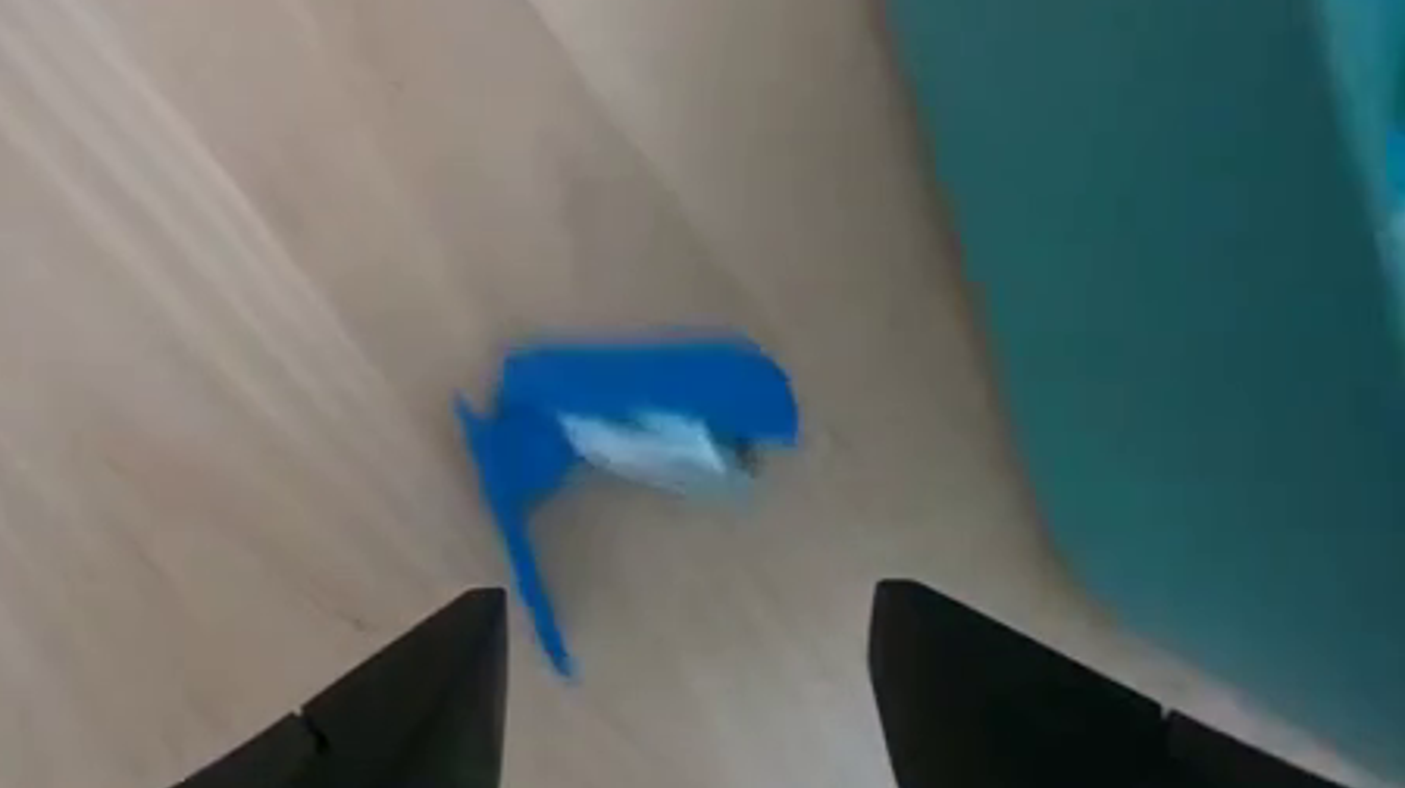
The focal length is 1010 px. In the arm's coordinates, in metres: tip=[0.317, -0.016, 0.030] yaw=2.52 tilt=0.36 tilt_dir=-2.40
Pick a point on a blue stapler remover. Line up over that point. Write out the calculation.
Blue stapler remover: pixel (614, 442)
Spot straight below the gripper: (643, 580)
Gap right in the picture ~ -0.005 m
Gap up in the picture ~ 0.020 m
Picture right, in the arm's axes = (cos(yaw), sin(yaw)) = (cos(2.52), sin(2.52)) = (-0.813, 0.582)
Picture up, in the arm's axes = (-sin(yaw), cos(yaw)) = (-0.582, -0.813)
Move = gap right * picture right + gap up * picture up = -0.005 * (-0.813, 0.582) + 0.020 * (-0.582, -0.813) = (-0.008, -0.019) m
New position = tip + move = (0.317, -0.016) + (-0.008, -0.019) = (0.309, -0.035) m
Distance to move = sqrt((-0.008)**2 + (-0.019)**2) = 0.021 m
Lined up before moving (within 0.02 m)? 0.021 >= 0.02, so no
